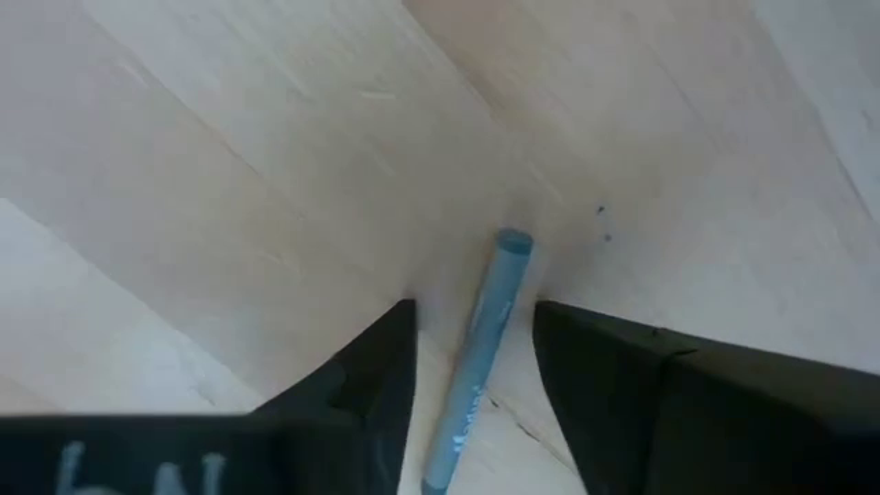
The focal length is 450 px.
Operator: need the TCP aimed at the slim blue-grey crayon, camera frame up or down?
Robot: up
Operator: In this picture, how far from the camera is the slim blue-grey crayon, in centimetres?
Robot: about 10.3 cm
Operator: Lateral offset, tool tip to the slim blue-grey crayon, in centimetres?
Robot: right 0.6 cm
